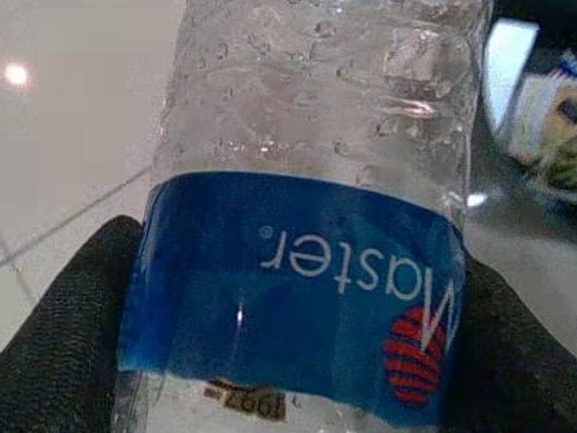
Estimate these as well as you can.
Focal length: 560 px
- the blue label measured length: 43 mm
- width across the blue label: 26 mm
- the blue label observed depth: 69 mm
